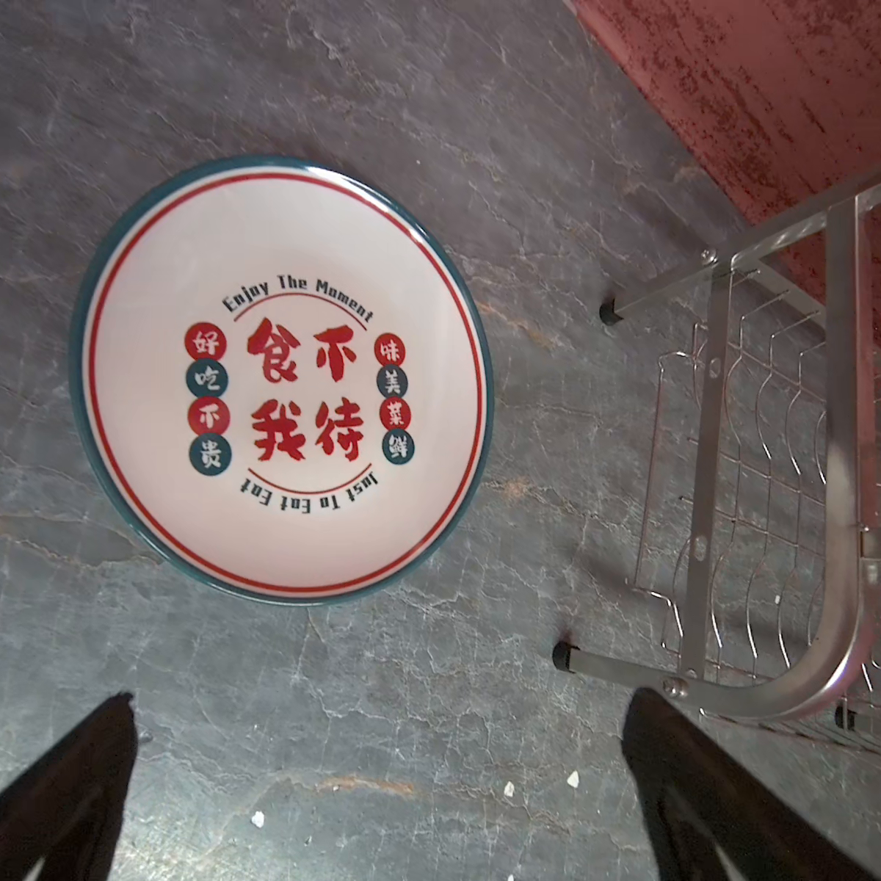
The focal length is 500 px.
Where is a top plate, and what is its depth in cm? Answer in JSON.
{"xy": [280, 387], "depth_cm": 24.6}
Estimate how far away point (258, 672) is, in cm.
24.0
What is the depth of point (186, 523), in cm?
20.9
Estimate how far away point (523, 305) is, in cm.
33.8
